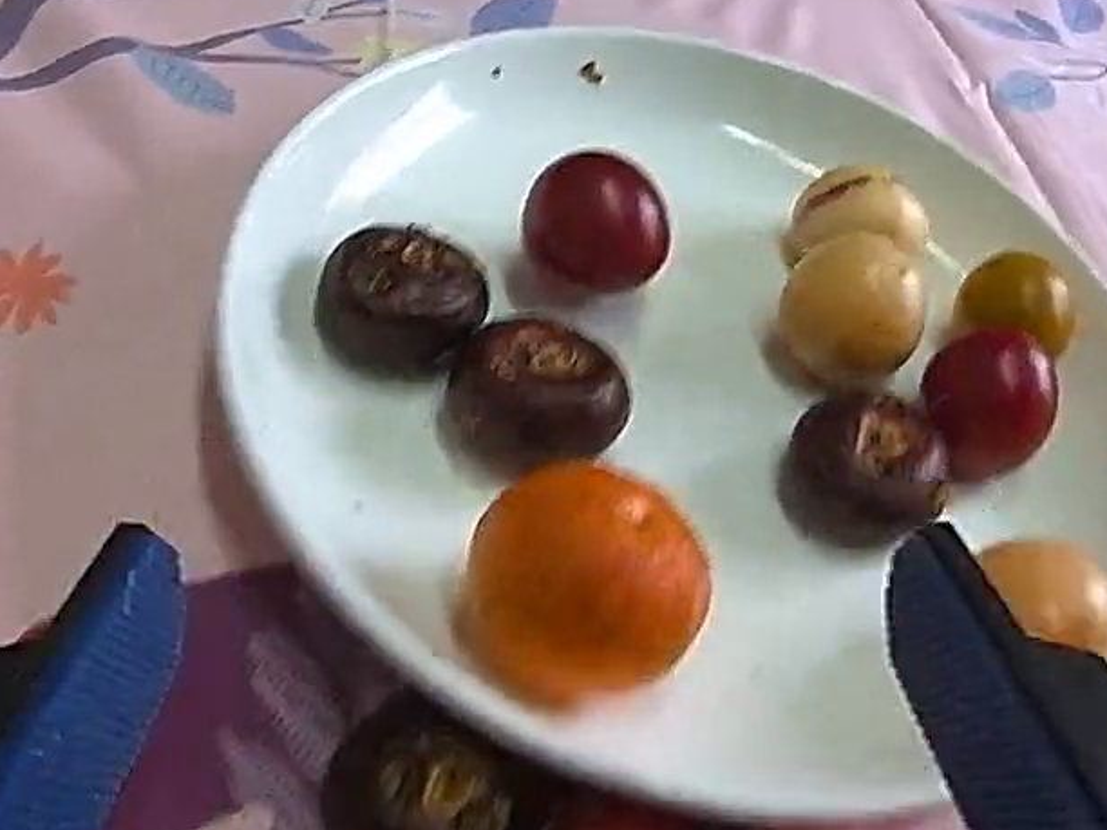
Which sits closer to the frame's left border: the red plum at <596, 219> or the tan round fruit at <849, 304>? The red plum
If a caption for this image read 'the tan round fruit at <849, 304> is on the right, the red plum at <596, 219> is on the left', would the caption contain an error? No
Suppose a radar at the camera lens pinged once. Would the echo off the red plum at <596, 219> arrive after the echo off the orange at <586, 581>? Yes
